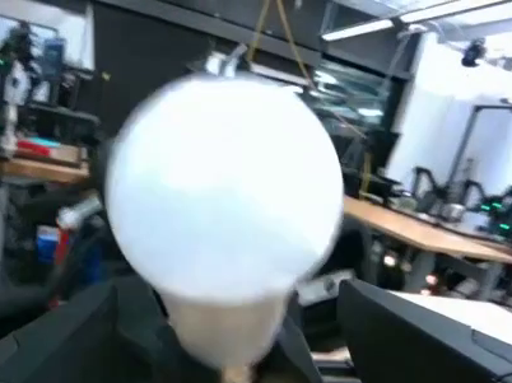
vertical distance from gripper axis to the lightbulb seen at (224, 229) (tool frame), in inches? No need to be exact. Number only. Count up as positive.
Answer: 1
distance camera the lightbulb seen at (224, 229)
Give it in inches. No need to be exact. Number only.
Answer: 3
